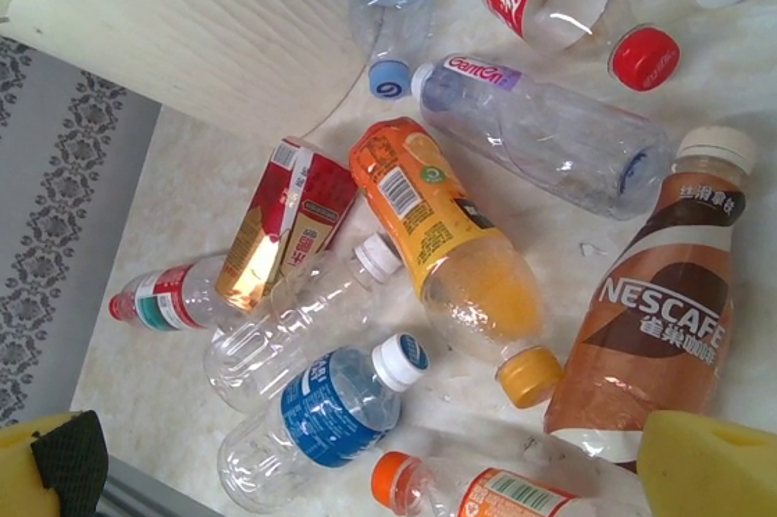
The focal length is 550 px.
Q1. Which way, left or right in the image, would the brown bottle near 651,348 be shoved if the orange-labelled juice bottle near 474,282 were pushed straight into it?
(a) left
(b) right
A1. (b) right

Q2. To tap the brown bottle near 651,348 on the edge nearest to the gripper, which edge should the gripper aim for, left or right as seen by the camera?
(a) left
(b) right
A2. (a) left

